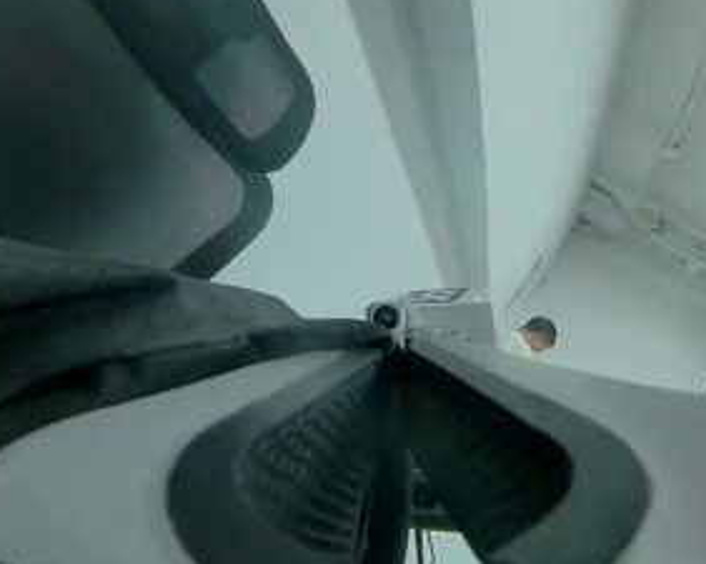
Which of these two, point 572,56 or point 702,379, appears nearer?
point 572,56

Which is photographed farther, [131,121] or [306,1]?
[306,1]

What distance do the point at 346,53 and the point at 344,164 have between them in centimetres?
25.7

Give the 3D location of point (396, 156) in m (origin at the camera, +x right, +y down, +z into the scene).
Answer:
(0.115, -0.326, 0.950)

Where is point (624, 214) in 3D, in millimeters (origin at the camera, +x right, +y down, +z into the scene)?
(2609, -510, 3122)

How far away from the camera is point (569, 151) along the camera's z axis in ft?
5.722

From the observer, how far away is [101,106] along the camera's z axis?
1.180 feet

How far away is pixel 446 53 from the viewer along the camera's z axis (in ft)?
2.334

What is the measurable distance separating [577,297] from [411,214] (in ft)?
10.585

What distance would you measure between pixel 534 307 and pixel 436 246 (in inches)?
104.82

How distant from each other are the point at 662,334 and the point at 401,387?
14.765 feet

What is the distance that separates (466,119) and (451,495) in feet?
3.073

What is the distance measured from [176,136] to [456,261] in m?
1.555

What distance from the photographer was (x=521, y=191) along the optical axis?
1.449m

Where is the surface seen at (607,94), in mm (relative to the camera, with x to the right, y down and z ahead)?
(1539, -1037, 1780)

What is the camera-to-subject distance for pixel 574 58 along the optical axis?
3.545ft

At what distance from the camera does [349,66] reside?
0.654m

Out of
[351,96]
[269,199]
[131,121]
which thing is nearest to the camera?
[131,121]

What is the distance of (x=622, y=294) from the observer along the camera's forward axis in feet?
11.534

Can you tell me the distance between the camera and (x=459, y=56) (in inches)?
27.19

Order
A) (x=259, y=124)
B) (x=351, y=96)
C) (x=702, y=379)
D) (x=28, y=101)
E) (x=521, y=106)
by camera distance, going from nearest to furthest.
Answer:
(x=28, y=101) < (x=259, y=124) < (x=351, y=96) < (x=521, y=106) < (x=702, y=379)

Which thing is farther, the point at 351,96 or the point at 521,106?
the point at 521,106

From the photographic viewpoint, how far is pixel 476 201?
4.063 feet
